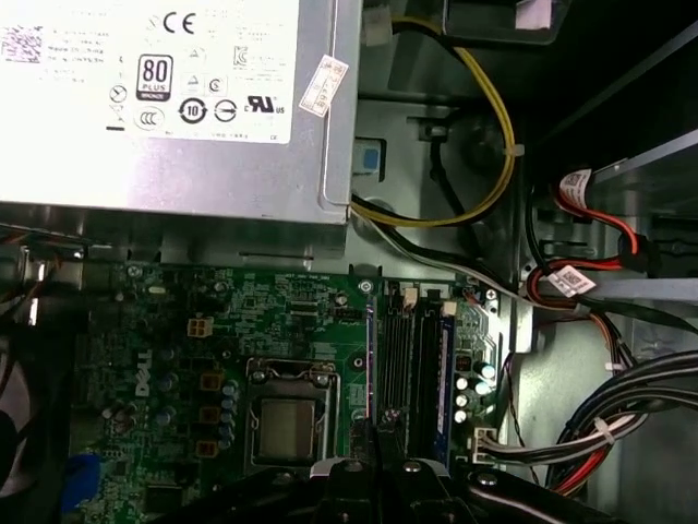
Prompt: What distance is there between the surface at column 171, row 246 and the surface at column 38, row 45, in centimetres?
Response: 14 cm

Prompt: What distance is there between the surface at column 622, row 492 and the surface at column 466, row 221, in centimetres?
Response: 20 cm

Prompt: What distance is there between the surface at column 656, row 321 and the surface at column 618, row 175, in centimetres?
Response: 7 cm

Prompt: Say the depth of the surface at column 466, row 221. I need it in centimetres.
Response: 21 cm

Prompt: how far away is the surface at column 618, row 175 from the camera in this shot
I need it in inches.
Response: 7 in

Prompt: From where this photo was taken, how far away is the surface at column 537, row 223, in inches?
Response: 10 in

